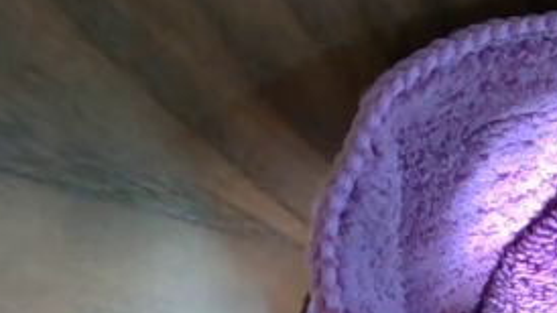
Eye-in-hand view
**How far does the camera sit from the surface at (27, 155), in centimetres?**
8.1 cm from the camera.

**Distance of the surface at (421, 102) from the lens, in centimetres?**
It's 9.0 cm away.

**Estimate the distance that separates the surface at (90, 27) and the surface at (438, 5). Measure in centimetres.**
approx 4.4 cm

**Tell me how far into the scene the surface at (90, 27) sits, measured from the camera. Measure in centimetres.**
Somewhere near 7.2 cm.

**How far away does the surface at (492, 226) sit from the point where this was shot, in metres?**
Estimated at 0.121 m.

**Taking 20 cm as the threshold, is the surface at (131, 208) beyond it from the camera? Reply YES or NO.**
NO

